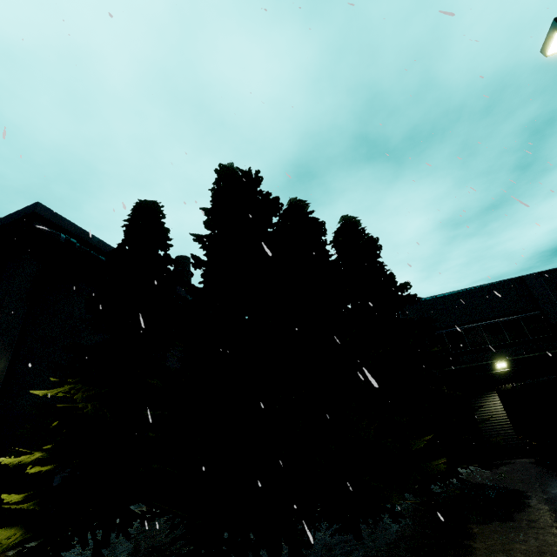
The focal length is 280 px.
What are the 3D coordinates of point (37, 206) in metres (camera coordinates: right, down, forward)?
(-13.55, -4.04, 15.68)

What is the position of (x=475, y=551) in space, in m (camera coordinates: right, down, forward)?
(4.60, 6.37, 6.50)

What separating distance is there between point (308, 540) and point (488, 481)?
969 cm

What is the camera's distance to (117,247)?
14.7 m

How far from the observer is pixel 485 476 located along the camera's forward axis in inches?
504

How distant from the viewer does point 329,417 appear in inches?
331

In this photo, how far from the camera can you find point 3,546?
8.84 meters

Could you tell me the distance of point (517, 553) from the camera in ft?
20.2

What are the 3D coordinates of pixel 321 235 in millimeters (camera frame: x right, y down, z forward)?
(1874, -1874, 12117)

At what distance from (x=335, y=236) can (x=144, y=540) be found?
642 inches

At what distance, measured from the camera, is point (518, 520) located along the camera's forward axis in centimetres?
784

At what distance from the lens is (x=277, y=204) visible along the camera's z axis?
12.6m

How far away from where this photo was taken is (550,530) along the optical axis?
7004 millimetres

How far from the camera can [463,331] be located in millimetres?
19047
